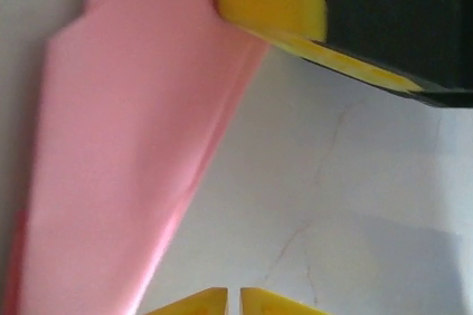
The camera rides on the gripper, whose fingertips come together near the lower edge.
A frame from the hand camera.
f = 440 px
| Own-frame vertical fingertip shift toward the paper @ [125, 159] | up |
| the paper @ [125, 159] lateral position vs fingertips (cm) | 2.8 to the left |
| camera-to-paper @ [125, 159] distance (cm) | 11.4 |
